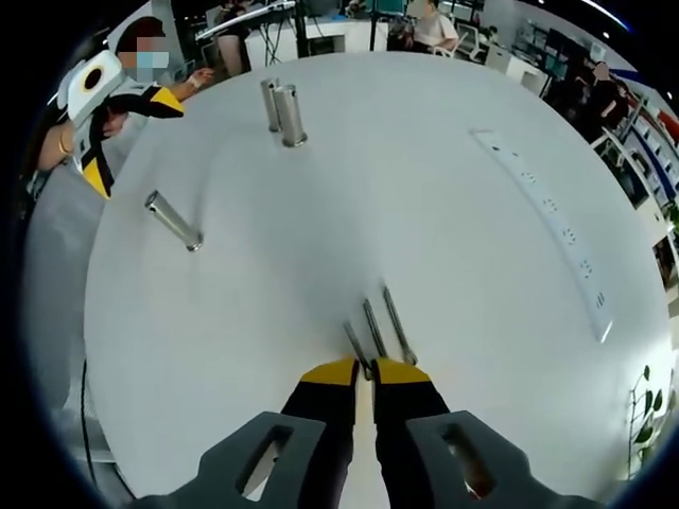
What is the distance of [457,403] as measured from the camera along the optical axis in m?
0.117

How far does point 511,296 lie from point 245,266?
0.212 metres

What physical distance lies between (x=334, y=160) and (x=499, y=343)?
0.702 feet

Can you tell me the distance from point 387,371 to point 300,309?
76 mm

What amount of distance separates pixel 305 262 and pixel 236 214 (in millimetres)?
83

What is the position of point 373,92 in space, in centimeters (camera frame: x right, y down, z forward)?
(3.2, -25.5, 27.5)

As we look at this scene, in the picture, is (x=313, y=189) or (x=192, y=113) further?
(x=192, y=113)

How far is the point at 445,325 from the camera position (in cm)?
14.0

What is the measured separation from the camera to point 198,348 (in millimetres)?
129

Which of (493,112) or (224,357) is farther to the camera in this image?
(493,112)

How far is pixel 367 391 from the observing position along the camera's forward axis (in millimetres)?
123

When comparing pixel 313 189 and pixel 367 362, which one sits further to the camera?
pixel 313 189

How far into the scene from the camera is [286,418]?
56mm

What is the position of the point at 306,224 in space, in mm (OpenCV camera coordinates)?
(-37, -27, 172)

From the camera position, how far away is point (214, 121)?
25.7cm

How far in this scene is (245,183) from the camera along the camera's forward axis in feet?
0.631

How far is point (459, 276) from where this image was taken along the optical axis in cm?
15.5

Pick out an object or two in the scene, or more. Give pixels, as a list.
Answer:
- long flat strip (551,202)
